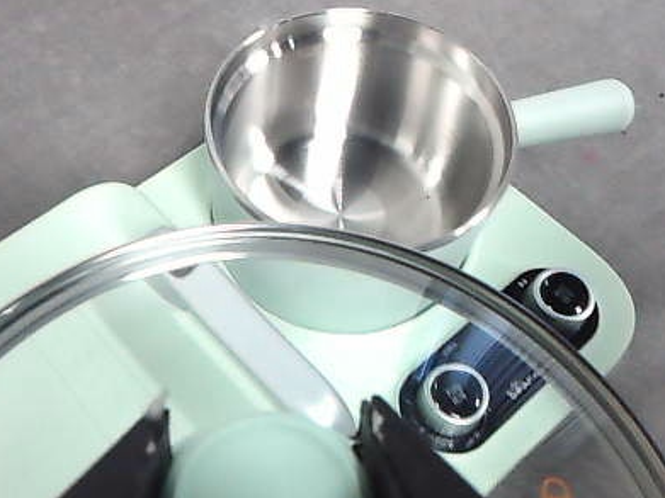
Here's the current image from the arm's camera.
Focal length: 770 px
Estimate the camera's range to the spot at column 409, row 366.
~417 millimetres
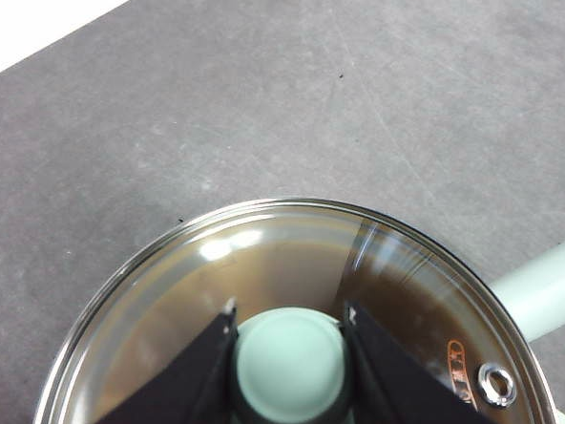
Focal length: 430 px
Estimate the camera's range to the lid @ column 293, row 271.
~176 millimetres
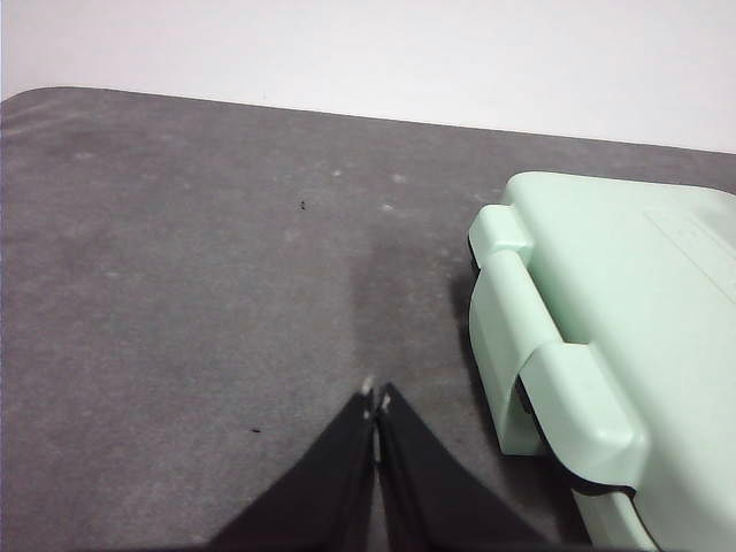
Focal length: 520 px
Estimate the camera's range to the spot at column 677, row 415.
~170 millimetres
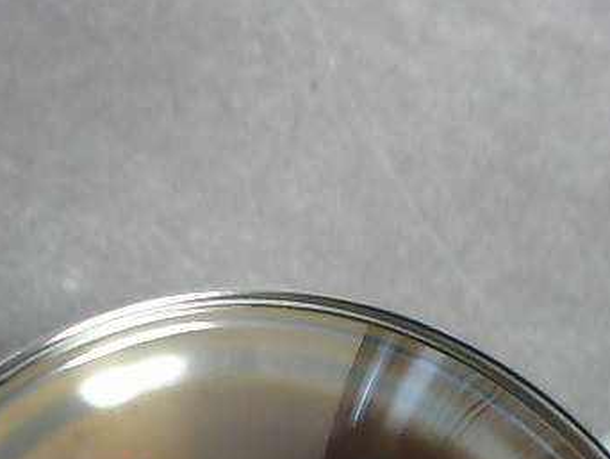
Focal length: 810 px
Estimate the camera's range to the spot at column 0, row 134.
~437 millimetres
